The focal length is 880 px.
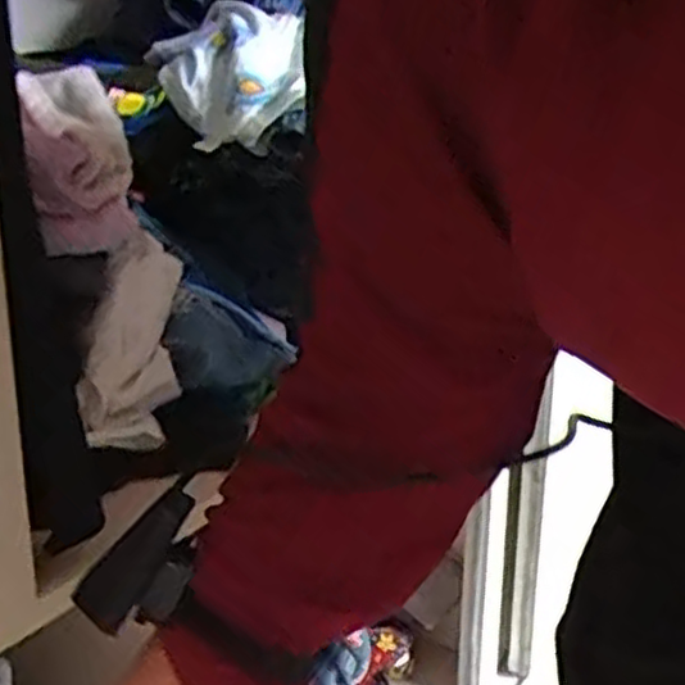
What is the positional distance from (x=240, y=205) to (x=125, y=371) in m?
0.23

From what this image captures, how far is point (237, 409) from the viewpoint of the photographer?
0.72 m

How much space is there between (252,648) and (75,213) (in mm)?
290

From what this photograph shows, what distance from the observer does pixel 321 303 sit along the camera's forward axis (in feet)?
1.17

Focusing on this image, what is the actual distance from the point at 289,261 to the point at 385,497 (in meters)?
0.48

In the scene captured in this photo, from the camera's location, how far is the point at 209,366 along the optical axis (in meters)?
0.68

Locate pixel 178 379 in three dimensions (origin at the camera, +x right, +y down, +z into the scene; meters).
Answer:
(-0.121, 0.027, 0.650)

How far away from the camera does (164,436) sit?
64.2 cm

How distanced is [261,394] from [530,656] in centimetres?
53.9

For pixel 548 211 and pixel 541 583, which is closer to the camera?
pixel 548 211

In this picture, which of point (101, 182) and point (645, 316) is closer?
point (645, 316)

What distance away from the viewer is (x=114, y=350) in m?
0.62

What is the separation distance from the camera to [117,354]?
0.62 metres

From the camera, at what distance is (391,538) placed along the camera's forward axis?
1.282ft

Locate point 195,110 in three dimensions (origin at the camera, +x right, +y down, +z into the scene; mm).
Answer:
(-129, -203, 772)

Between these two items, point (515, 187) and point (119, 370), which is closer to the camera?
point (515, 187)

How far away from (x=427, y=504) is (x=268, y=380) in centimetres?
37.1

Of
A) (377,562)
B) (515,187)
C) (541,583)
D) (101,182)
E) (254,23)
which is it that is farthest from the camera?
(541,583)

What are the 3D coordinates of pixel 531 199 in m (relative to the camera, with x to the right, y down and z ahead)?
(0.054, -0.041, 0.250)

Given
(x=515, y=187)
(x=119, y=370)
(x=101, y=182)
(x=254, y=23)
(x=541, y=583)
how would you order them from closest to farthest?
(x=515, y=187)
(x=101, y=182)
(x=119, y=370)
(x=254, y=23)
(x=541, y=583)

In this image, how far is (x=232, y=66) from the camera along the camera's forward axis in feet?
2.51

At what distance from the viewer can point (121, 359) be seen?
0.62m

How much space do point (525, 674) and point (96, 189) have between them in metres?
0.82
